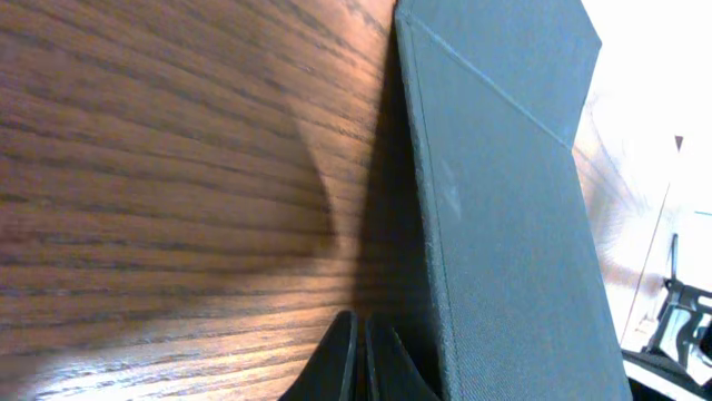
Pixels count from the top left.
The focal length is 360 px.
farther from viewpoint the spot at x=353, y=148 vs the lid located at x=513, y=191	The lid located at x=513, y=191
the spot at x=460, y=227 camera distance	11 cm
depth at the spot at x=475, y=310	10 cm
camera range to the spot at x=315, y=267	11 cm
d_depth(the spot at x=652, y=76, the spot at x=144, y=316)	31 cm
